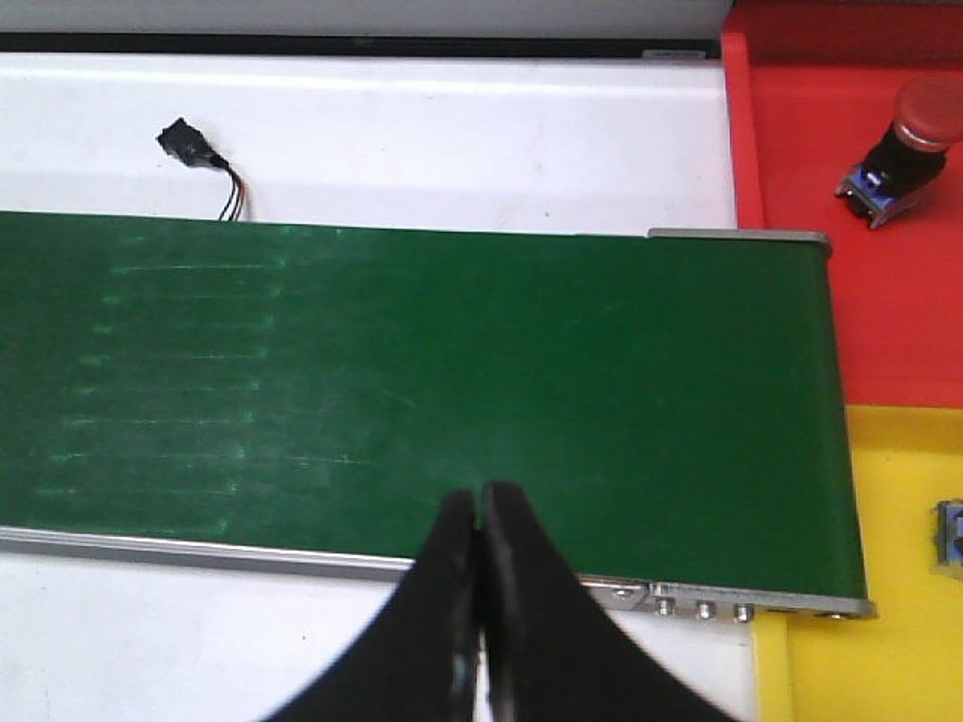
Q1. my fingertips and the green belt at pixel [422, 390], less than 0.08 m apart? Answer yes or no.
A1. no

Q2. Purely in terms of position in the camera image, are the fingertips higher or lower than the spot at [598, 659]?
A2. In the camera image, the fingertips appear higher than the spot at [598, 659].

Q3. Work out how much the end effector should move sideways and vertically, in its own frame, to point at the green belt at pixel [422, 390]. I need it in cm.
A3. The gripper should go 2.5 cm to the left and 5.5 cm down.

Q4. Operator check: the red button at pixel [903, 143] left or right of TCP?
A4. Right, no doubt.

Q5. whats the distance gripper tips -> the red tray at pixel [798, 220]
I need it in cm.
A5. Close to 34.8 cm.

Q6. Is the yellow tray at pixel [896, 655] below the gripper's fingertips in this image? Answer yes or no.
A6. Yes.

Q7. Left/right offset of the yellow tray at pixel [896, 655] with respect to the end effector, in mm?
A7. I'd say 172 mm to the right.

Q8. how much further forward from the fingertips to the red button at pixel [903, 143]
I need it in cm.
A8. 26.1 cm more.

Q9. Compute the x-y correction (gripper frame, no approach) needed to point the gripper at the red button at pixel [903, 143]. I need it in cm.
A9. The in-plane displacement from the gripper axis to the red button at pixel [903, 143] amounts to 20.0 cm to the right and 3.7 cm up.

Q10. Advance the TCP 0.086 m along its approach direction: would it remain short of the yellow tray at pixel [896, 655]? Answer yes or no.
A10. yes

